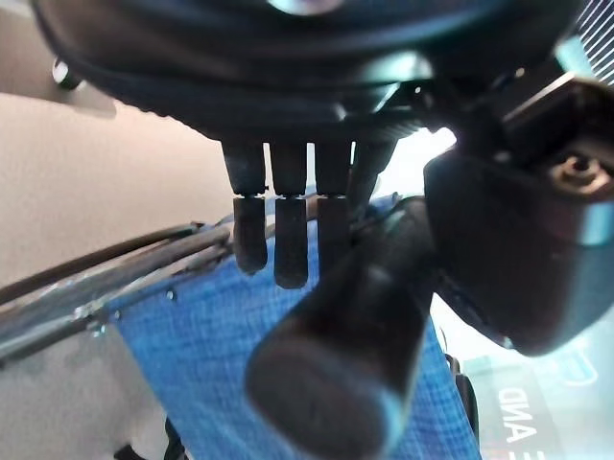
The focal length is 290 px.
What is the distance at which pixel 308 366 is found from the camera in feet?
0.142

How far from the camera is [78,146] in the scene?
64.9 cm

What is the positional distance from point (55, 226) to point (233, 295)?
0.534 metres

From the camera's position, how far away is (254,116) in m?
0.061

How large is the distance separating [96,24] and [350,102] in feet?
0.140

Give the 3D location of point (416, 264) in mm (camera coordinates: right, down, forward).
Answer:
(23, 6, 69)

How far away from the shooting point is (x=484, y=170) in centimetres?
5.1

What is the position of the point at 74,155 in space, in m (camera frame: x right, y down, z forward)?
(-0.539, -0.182, 0.637)

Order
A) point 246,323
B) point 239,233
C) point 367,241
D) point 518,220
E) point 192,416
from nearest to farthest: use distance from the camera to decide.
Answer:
point 518,220 → point 367,241 → point 239,233 → point 246,323 → point 192,416

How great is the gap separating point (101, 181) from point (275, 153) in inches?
29.62

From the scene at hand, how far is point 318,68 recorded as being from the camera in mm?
50

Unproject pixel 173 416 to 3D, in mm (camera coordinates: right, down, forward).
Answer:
(-187, 227, 369)

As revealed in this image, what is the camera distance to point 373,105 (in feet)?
0.192

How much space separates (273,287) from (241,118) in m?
0.202

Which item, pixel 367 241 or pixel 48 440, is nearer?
pixel 367 241

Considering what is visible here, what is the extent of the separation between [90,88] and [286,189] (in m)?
0.887

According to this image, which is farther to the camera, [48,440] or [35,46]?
[35,46]

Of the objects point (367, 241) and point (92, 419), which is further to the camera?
point (92, 419)

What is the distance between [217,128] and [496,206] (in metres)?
0.061

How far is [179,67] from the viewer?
0.051 meters

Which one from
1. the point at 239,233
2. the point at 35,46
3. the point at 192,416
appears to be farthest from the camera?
the point at 35,46

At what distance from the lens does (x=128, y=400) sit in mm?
603

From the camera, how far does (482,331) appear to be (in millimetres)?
67
